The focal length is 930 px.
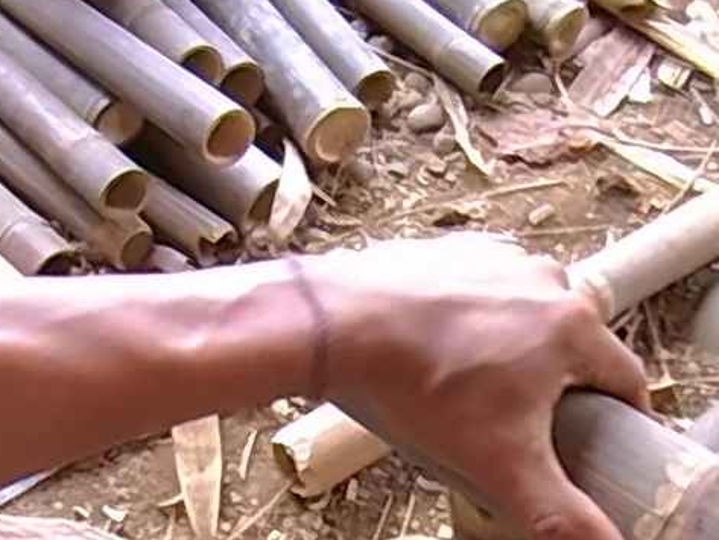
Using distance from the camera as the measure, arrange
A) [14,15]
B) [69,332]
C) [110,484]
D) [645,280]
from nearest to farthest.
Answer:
[69,332] < [110,484] < [645,280] < [14,15]

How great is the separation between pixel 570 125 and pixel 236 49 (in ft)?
1.290

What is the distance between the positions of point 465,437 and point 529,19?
0.919 meters

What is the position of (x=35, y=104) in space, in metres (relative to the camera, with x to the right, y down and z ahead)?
(-0.334, -0.171, 0.938)

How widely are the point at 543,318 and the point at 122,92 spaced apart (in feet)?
2.292

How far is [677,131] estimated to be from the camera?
3.662ft

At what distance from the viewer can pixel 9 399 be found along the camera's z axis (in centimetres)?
27.1

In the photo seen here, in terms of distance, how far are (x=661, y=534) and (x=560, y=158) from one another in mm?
790

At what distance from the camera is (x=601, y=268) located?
901 millimetres

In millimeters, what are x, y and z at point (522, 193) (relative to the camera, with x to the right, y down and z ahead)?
(178, -84, 1034)

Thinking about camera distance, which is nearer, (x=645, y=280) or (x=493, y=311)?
(x=493, y=311)

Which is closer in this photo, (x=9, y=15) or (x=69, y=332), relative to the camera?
(x=69, y=332)

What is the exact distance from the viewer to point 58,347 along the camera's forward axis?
27.8 centimetres

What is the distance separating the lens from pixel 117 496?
796 mm

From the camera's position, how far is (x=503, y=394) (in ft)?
1.038

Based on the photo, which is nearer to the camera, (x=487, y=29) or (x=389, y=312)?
(x=389, y=312)

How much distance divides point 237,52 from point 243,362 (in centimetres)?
79.0

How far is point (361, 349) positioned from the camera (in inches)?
12.30

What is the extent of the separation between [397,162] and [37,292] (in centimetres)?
79.5

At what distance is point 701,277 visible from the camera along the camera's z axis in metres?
0.958

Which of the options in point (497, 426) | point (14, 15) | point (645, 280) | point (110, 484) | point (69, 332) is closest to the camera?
point (69, 332)

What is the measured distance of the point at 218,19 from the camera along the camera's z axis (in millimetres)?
1093

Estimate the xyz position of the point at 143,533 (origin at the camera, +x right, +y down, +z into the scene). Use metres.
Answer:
(-0.179, 0.217, 0.775)
